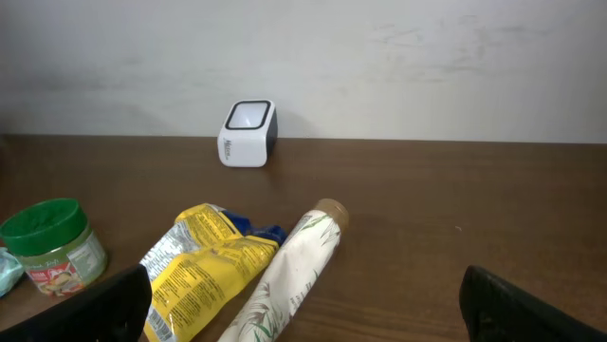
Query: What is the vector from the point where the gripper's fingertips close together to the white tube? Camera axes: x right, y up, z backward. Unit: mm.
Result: [-27, -73, -130]
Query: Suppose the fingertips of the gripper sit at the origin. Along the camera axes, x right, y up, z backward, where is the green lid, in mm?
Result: [-249, -18, -208]
